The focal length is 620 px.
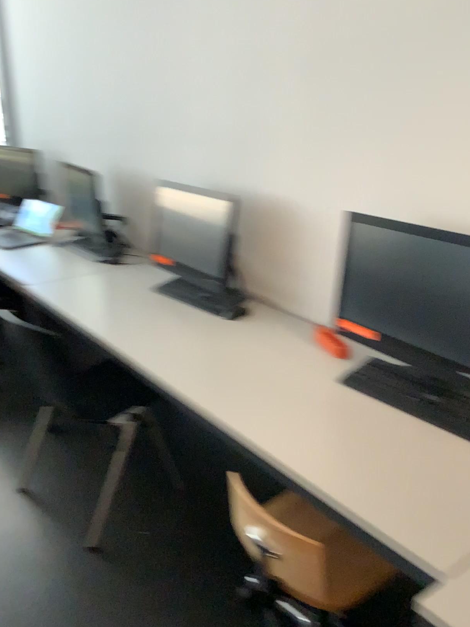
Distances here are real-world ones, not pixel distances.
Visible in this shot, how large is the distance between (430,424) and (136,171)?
245 centimetres

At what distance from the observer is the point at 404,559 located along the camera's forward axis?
1.23 meters

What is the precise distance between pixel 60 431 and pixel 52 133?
8.37 ft

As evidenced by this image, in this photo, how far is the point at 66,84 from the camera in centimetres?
421

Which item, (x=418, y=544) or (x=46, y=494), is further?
(x=46, y=494)

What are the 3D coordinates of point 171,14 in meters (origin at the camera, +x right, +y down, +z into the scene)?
(-0.30, -1.43, 2.92)

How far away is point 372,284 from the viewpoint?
200 cm

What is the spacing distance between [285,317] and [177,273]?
0.69 meters

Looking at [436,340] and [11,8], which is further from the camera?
[11,8]

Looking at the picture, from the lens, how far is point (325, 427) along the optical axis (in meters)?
1.65

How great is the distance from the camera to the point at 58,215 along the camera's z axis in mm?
3833

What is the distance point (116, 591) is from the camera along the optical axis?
2.08 meters

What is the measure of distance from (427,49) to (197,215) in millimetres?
1188

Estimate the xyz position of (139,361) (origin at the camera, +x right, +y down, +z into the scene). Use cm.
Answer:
(-33, 16, 214)

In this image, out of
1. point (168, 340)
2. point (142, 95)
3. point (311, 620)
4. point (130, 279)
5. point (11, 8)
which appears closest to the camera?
point (311, 620)

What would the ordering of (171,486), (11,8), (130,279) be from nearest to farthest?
(171,486) < (130,279) < (11,8)

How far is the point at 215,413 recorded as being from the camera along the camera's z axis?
180cm

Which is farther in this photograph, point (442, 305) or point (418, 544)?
point (442, 305)

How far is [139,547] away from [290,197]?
1429mm

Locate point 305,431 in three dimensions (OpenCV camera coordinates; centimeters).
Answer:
(19, 31, 164)

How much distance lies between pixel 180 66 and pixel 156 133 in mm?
422

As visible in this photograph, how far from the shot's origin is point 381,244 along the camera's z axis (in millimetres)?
1894

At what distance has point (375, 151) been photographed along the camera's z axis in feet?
6.68
